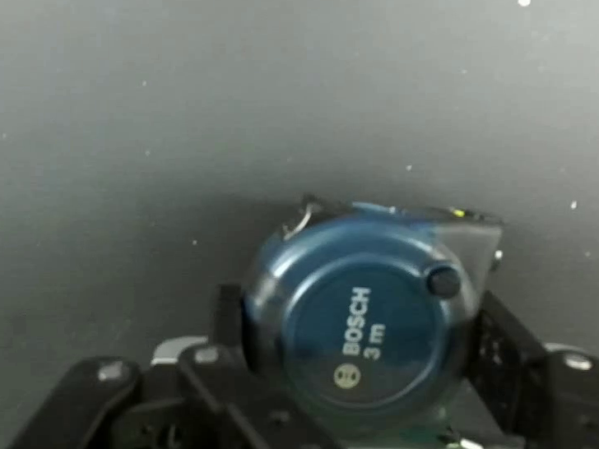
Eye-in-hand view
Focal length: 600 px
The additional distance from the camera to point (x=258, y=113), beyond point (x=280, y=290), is 27 millimetres.
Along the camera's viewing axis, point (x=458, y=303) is 148 millimetres out.
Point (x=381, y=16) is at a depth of 167 millimetres.
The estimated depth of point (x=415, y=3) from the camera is 167 millimetres.
